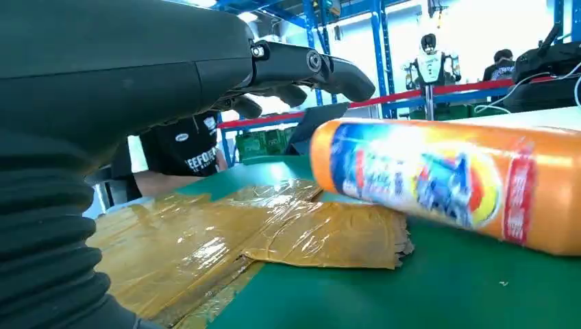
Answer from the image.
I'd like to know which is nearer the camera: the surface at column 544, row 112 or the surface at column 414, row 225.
The surface at column 414, row 225.
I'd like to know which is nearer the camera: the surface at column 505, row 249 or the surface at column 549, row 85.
The surface at column 505, row 249.
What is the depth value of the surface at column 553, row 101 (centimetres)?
Roughly 57.3cm.
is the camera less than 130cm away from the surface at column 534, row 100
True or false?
True.
